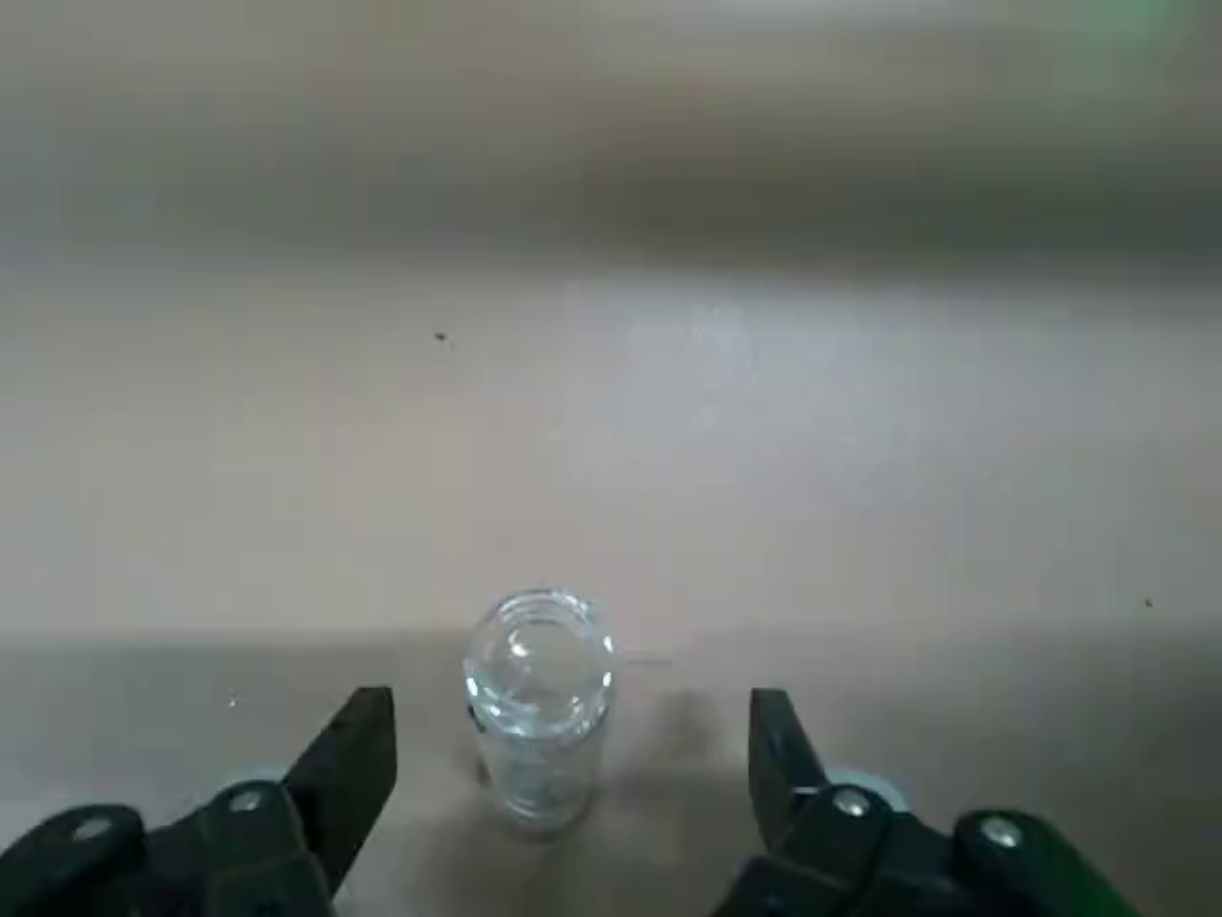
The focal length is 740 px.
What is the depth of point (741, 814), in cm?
17.3
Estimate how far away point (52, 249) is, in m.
0.263
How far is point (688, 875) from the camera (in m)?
0.165
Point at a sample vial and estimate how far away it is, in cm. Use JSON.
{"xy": [545, 717], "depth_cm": 13.3}
